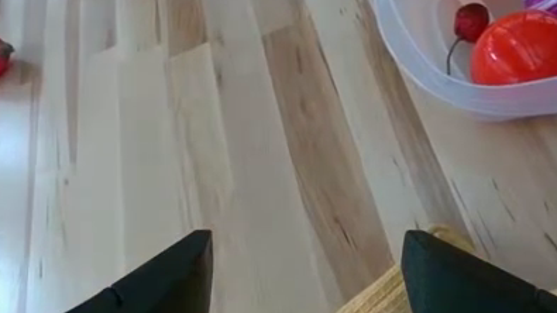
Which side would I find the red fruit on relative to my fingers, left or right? right
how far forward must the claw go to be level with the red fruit 15.7 cm
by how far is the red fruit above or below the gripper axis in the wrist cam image 3.7 cm up
